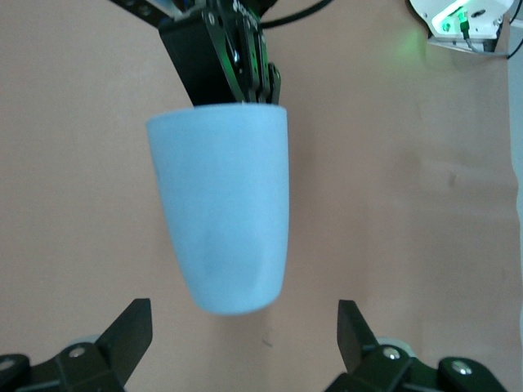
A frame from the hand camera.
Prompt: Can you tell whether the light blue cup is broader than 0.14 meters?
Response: No.

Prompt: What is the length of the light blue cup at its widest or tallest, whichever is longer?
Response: 0.114 meters.

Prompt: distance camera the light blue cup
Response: Approximately 0.160 meters.

